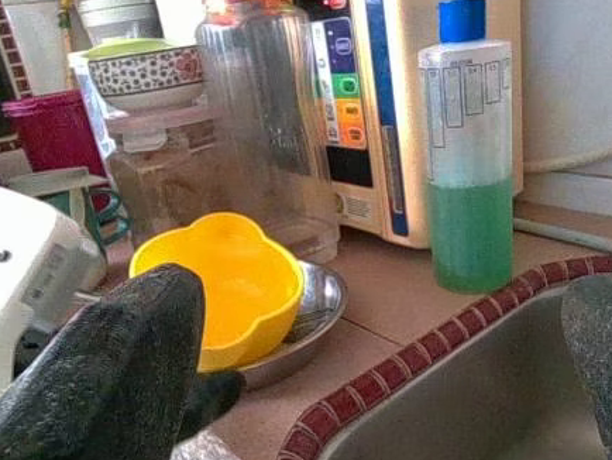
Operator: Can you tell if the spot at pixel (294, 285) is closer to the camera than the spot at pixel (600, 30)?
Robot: yes
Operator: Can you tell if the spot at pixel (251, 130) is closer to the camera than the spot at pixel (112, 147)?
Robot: yes
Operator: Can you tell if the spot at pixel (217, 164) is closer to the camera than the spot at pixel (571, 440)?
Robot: no
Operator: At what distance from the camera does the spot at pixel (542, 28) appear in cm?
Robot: 48.1 cm
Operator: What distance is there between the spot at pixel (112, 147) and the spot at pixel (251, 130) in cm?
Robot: 15.4 cm
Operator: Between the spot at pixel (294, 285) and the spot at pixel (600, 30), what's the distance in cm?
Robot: 32.3 cm
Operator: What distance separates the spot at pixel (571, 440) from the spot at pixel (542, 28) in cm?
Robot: 34.1 cm
